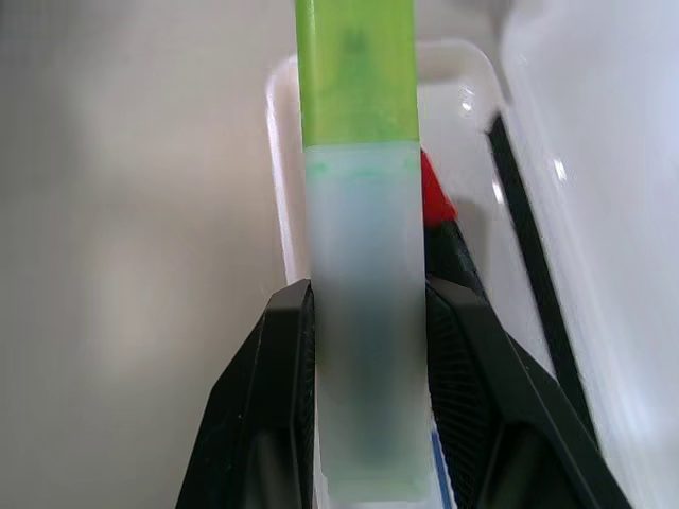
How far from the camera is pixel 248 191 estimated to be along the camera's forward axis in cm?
16.8

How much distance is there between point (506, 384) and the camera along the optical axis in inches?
2.39

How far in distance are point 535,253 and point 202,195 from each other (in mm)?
128

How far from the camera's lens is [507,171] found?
0.160 metres

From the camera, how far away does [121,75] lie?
0.181 m

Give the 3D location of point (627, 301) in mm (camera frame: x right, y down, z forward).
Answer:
(92, 15, 130)

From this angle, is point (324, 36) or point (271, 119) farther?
point (271, 119)

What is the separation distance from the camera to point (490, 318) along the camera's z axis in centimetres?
7.1

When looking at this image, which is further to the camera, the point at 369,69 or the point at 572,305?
the point at 572,305

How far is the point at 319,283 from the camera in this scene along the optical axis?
0.087 m

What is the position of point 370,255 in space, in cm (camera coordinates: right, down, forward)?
(0.7, 0.0, 8.3)

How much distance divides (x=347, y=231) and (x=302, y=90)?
31mm

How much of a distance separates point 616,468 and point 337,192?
0.430 ft

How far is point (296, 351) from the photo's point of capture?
0.220ft

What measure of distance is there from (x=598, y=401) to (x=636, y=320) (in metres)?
0.029

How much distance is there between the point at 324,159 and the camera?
84 mm
